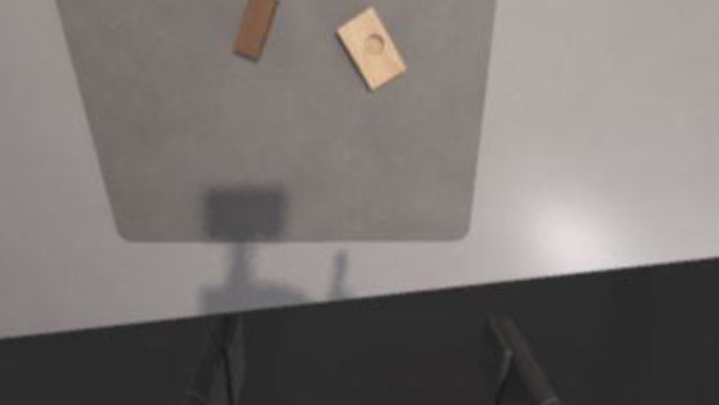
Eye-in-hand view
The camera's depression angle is 63 deg.
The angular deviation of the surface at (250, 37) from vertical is 90 deg.
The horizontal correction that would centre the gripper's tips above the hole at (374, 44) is 2.3 inches.
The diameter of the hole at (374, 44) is 0.7 inches.
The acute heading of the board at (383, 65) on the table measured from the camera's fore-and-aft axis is 27 deg.
